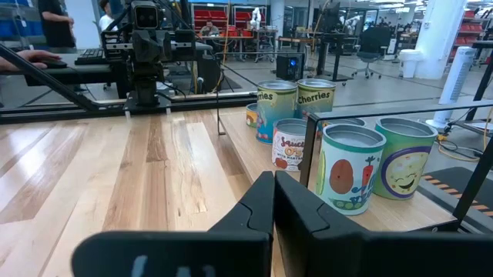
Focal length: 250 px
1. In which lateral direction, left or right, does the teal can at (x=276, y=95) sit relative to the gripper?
right
